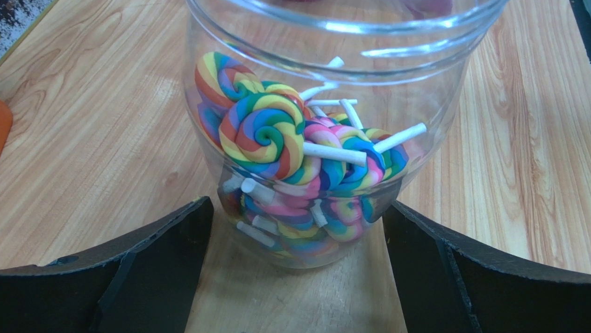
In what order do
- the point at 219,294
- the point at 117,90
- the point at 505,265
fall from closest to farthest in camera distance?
1. the point at 505,265
2. the point at 219,294
3. the point at 117,90

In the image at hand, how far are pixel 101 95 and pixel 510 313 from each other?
0.722 feet

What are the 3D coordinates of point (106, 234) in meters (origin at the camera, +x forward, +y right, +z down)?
(0.145, -0.091, 0.032)

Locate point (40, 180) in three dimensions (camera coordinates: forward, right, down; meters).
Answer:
(0.156, -0.132, 0.007)

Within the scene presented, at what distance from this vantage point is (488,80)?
219 mm

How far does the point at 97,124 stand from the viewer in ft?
0.579

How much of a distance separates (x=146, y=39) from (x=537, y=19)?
32.5 centimetres

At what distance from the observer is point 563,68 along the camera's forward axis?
0.233m

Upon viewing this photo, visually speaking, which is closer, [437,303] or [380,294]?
[437,303]

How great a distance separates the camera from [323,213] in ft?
0.321

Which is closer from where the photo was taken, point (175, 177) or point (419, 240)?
point (419, 240)

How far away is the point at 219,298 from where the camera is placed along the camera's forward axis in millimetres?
134

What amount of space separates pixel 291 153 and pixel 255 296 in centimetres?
8.2

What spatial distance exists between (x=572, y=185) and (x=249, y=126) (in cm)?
20.2

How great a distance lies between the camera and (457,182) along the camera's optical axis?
173 millimetres

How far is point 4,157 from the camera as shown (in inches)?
6.38

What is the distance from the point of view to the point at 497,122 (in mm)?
199
